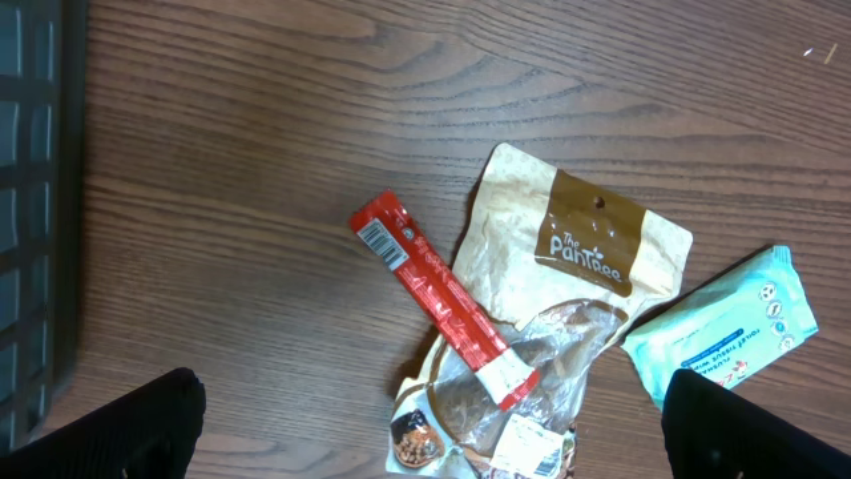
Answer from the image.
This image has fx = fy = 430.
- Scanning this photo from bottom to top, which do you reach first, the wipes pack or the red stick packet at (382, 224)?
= the wipes pack
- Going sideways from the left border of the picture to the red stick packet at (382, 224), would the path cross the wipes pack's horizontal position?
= no
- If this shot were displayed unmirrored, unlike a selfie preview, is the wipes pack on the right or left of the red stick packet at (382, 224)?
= right
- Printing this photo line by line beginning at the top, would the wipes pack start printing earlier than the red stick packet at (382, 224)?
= no
